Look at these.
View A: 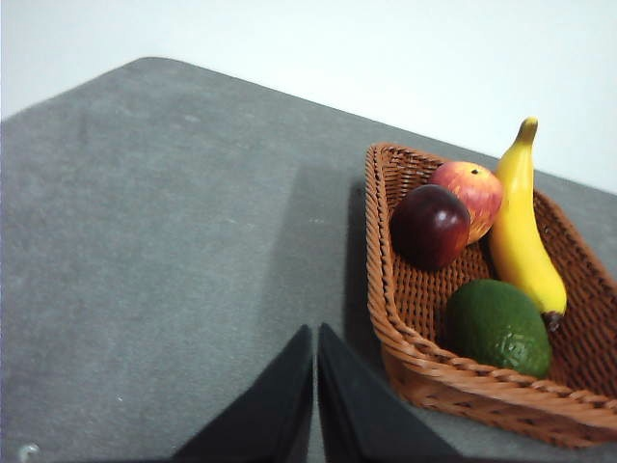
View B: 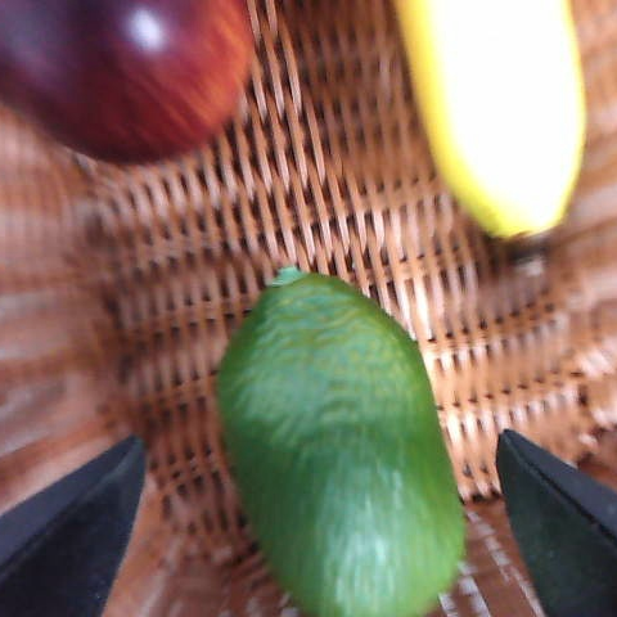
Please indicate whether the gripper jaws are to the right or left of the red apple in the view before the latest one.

left

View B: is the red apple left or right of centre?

left

